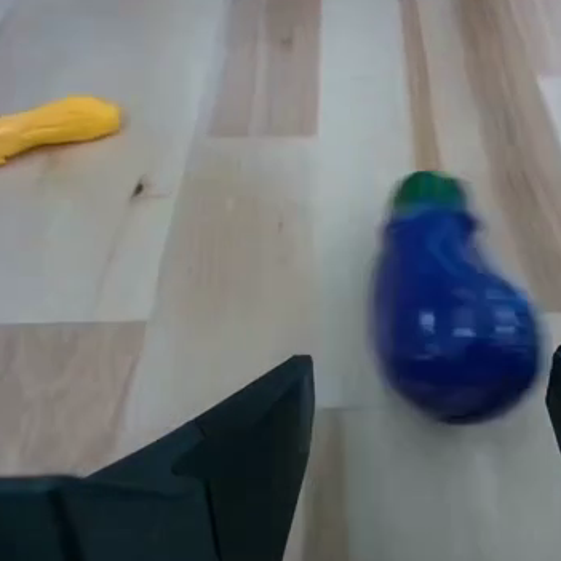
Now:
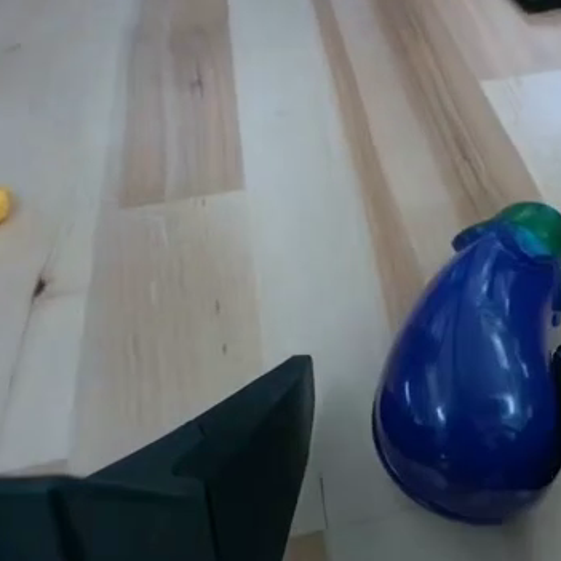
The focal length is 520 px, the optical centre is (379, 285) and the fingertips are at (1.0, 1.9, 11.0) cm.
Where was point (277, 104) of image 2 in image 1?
[354, 70]
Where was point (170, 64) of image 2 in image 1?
[265, 22]
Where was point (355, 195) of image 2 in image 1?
[409, 158]
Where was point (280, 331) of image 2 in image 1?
[330, 254]
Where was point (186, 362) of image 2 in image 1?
[250, 264]
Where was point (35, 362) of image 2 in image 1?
[130, 246]
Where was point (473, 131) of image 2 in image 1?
[523, 120]
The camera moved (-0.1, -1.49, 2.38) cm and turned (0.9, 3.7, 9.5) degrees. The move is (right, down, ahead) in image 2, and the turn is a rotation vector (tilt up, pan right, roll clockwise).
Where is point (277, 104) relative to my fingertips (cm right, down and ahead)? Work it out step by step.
Match in image 1: (354, 70)
Lens distortion: small
Corrected for the turn = (354, 70) rotated by (-0.9, -3.7, -9.5) degrees = (286, 88)
Parallax in y = 88 - 104 = -16 px
Pixels from centre = 88 - 285 = -197 px
Depth = (focal length · move down - pixels from centre · move ahead) / parallax = (520 · (-1.49) - (-197) · 2.38) / (-16) = (-774.8 - (-468.86)) / (-16) = -305.94 / (-16) = 19.1 cm
Right of the camera = (x - centre x) · depth / focal length = (277 - 379) · 19.1 / 520 = -3.7 cm
Down from the camera = (y - centre y) · depth / focal length = (104 - 285) · 19.1 / 520 = -6.6 cm
From the fingertips = (right, down, depth) - fingertips = (-3.7, -6.6, 19.1) - (1.0, 1.9, 11.0) = (-4.7, -8.5, 8.1) cm
Is that point where the fingertips would close? no
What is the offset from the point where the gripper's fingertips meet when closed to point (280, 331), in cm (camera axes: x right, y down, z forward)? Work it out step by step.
Match in image 1: (330, 254)
Lens distortion: small
Corrected for the turn = (330, 254) rotated by (-0.9, -3.7, -9.5) degrees = (292, 273)
Parallax in y = 273 - 331 = -58 px
Pixels from centre = 273 - 285 = -12 px
Depth = (focal length · move down - pixels from centre · move ahead) / parallax = (520 · (-1.49) - (-12) · 2.38) / (-58) = (-774.8 - (-28.56)) / (-58) = -746.24 / (-58) = 12.9 cm
Right of the camera = (x - centre x) · depth / focal length = (280 - 379) · 12.9 / 520 = -2.5 cm
Down from the camera = (y - centre y) · depth / focal length = (331 - 285) · 12.9 / 520 = 1.1 cm
From the fingertips = (right, down, depth) - fingertips = (-2.5, 1.1, 12.9) - (1.0, 1.9, 11.0) = (-3.5, -0.8, 1.9) cm
Is that point where the fingertips would close? no
